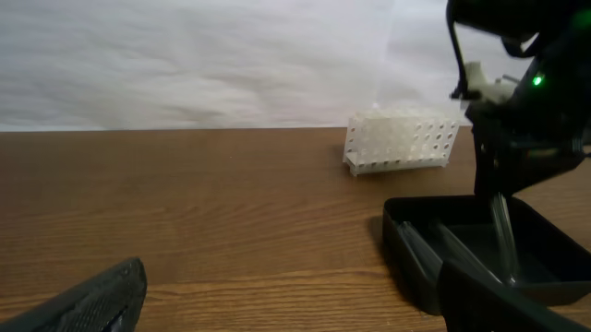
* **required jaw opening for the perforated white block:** 101 mm.
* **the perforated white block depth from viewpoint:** 474 mm.
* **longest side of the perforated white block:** 184 mm.
